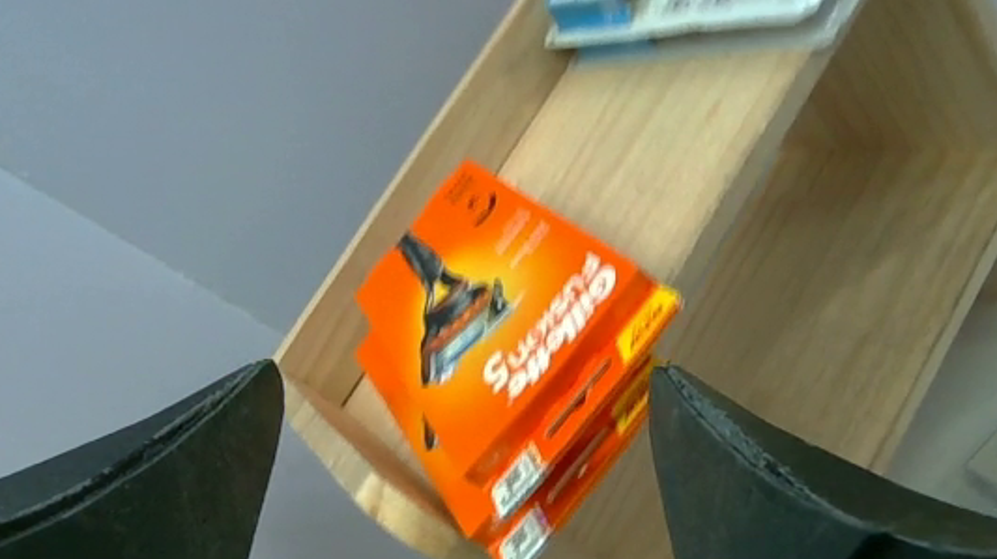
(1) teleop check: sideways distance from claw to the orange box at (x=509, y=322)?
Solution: right 1.1 centimetres
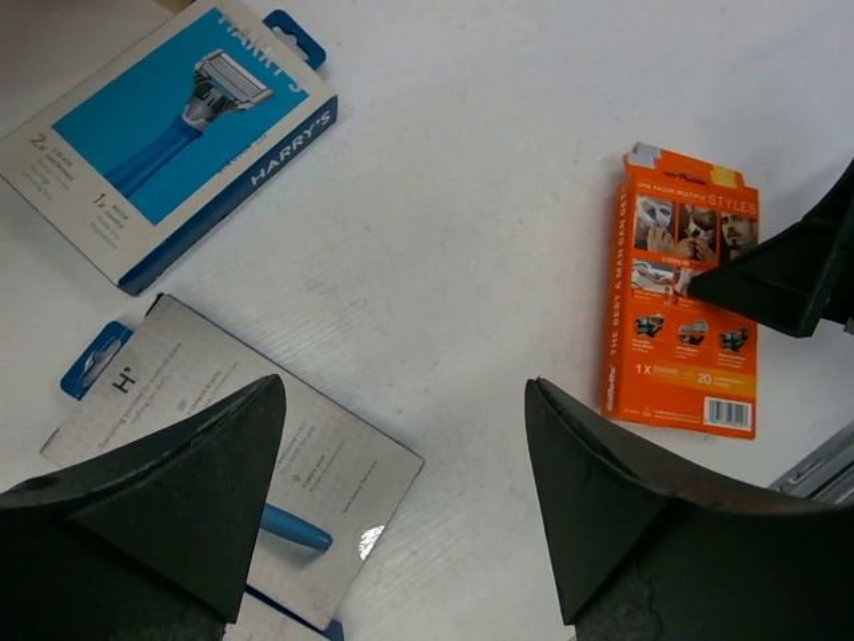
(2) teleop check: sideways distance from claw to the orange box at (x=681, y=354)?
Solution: right 17.3 centimetres
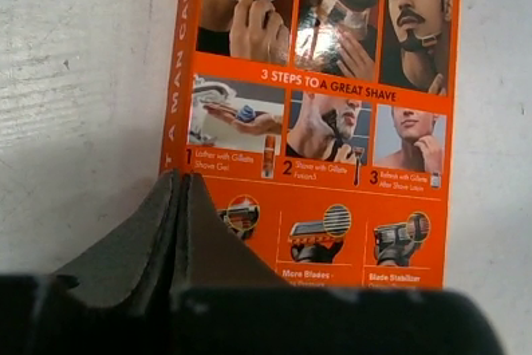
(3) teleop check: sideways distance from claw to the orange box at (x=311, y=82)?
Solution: right 3.8 centimetres
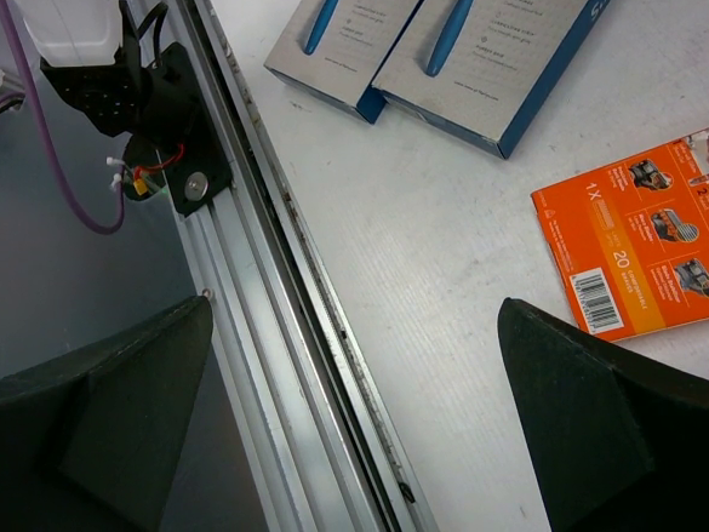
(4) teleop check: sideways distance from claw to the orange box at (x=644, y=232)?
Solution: right 16.4 centimetres
